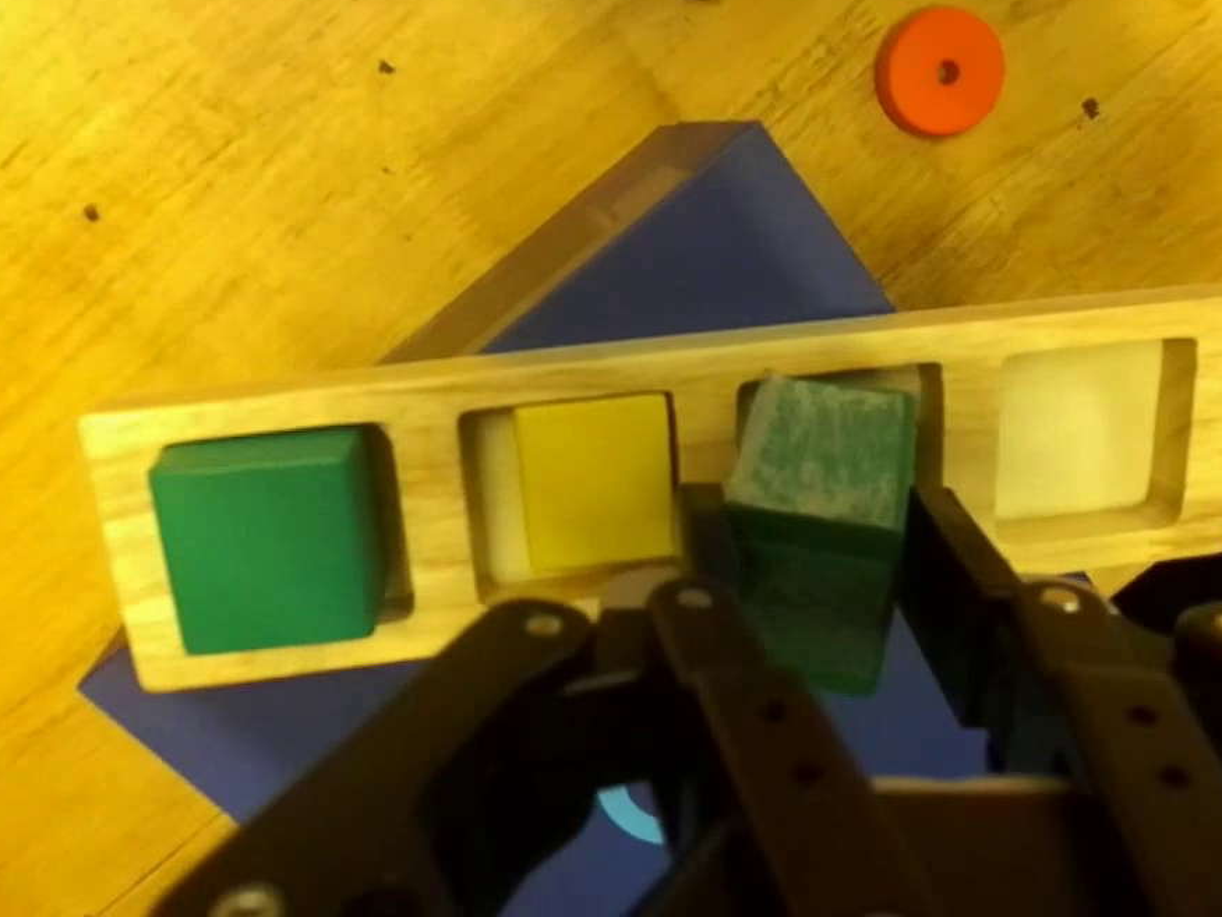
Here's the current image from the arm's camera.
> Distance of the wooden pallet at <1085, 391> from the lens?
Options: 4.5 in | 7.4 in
7.4 in
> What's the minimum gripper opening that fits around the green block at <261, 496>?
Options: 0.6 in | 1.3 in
1.3 in
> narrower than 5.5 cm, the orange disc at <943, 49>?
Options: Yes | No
Yes
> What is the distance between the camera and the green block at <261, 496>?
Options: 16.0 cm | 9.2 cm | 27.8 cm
16.0 cm
